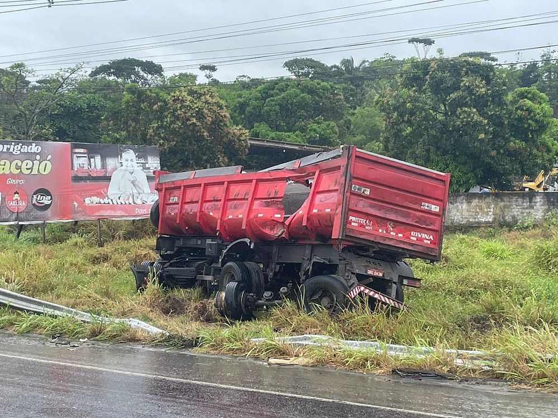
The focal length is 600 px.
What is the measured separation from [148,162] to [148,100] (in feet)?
26.3

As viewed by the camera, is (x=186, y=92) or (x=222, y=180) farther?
(x=186, y=92)

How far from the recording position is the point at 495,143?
24.9m

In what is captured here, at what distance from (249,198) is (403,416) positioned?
6.53 m

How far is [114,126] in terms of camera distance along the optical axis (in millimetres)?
30453

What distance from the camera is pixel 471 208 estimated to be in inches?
888

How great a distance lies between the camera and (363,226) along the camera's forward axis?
9.55 m

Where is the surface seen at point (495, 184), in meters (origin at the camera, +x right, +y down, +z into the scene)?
(9.52, -1.09, 26.23)

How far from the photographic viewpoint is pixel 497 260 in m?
15.8

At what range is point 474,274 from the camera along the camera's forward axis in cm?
1258

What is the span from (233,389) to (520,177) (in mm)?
25240

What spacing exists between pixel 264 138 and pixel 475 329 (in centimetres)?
2680

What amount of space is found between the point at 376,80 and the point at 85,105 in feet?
117

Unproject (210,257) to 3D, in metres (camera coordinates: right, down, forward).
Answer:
(-1.51, 1.07, 13.09)

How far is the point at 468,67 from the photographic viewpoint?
977 inches

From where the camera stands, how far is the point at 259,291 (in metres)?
11.0

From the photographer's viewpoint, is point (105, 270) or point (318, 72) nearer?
point (105, 270)

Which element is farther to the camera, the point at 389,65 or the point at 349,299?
the point at 389,65

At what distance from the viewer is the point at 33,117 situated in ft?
107

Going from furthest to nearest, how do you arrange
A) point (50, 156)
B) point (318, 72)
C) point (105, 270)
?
1. point (318, 72)
2. point (50, 156)
3. point (105, 270)

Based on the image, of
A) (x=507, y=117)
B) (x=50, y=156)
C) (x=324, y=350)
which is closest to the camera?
(x=324, y=350)

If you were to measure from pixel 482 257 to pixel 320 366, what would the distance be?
9576 millimetres

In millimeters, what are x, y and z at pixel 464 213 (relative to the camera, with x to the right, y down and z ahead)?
(7014, 158, 22578)
